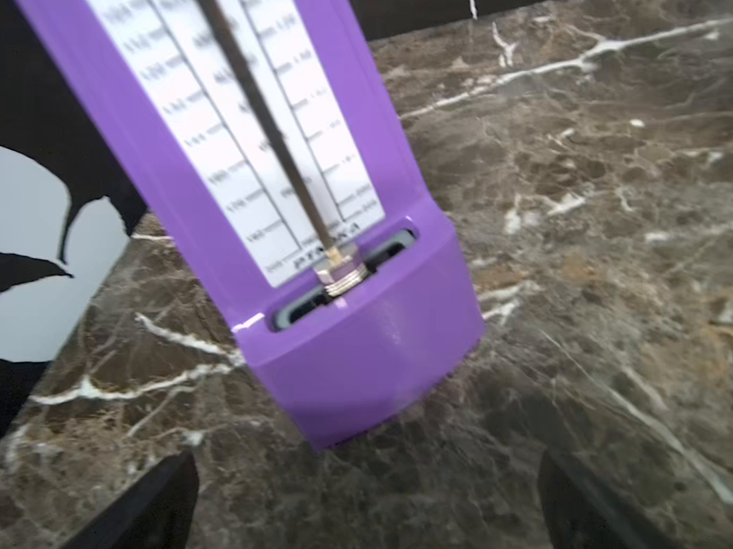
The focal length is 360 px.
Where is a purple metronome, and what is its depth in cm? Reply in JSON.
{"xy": [353, 356], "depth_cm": 12.1}
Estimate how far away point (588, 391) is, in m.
0.137
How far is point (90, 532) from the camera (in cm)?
6.6
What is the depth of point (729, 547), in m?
0.105
